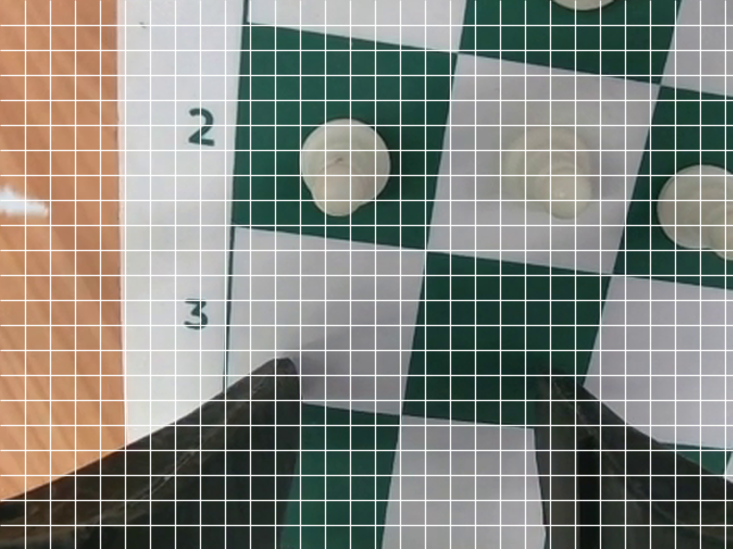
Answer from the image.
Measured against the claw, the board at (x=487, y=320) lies right.
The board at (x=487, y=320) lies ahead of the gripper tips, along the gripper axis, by 0.4 inches.
